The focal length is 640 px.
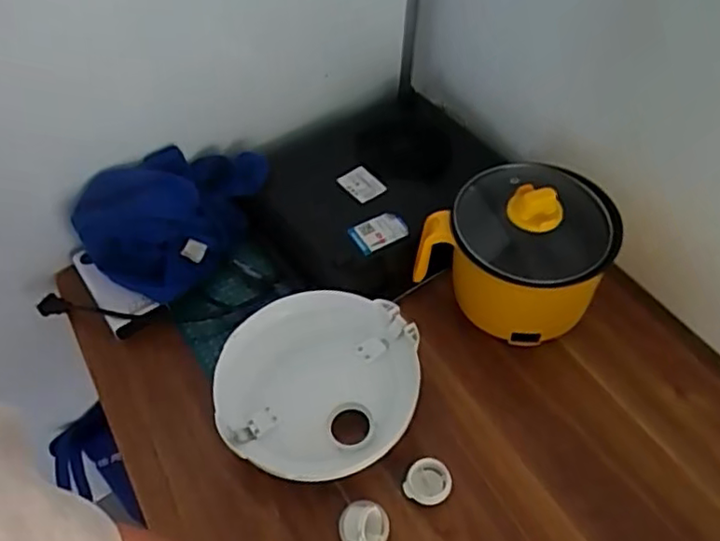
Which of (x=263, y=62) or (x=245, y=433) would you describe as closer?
(x=245, y=433)

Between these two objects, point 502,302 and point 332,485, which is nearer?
point 332,485

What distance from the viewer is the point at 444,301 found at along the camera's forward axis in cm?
76.8

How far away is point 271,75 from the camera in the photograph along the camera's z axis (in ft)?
2.699

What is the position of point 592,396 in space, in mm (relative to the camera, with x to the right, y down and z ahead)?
(248, 135, 678)

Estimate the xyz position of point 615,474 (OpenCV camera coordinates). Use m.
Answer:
(0.253, 0.202, 0.633)

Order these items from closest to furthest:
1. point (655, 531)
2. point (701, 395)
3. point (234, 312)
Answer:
1. point (655, 531)
2. point (701, 395)
3. point (234, 312)

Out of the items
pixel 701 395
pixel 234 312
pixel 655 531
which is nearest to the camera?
pixel 655 531

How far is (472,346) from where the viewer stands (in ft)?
2.368

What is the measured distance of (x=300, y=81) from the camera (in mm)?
935

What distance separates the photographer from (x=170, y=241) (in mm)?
784

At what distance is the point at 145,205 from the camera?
782mm

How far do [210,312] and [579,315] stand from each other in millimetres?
427

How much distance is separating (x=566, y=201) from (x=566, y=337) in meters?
0.151

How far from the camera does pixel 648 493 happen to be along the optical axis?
0.618 metres

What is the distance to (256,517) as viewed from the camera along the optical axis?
624 millimetres

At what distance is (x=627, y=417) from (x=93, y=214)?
0.646 meters

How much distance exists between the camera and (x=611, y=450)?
64.7cm

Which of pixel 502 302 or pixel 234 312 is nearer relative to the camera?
pixel 502 302

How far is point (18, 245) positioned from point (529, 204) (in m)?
0.630

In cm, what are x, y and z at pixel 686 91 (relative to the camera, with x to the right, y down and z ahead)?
(57.7, -31.5, 112.3)

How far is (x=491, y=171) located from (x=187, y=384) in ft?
1.328

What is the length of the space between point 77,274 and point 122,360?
0.173 meters
